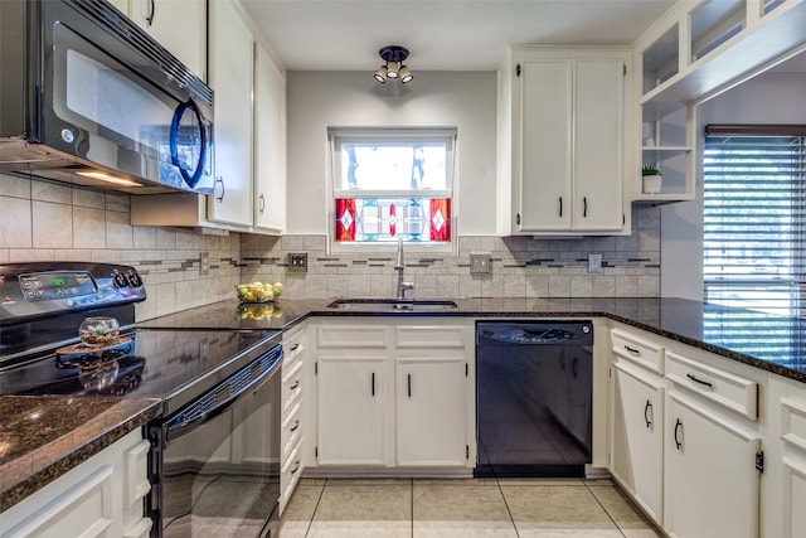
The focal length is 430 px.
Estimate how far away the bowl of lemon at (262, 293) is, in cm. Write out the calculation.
Edge pixels: (236, 292), (281, 292)
Physical size: about 25.9 cm
Apparent size = 281 - 236 = 45 px
Distance from the camera = focal length * physical size / apparent size = 430 * 25.9 / 45 = 247.5 cm
